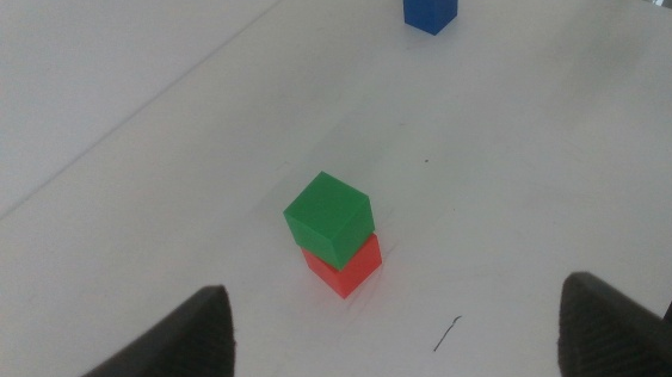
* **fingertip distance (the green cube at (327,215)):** 12.0 inches
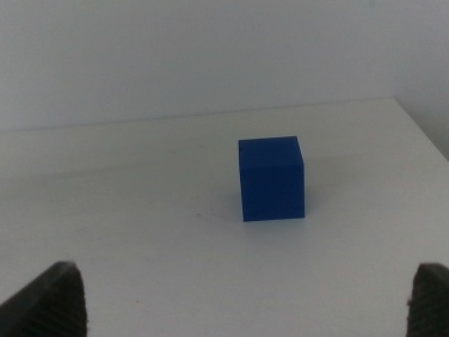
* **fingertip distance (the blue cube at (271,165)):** 12.2 inches
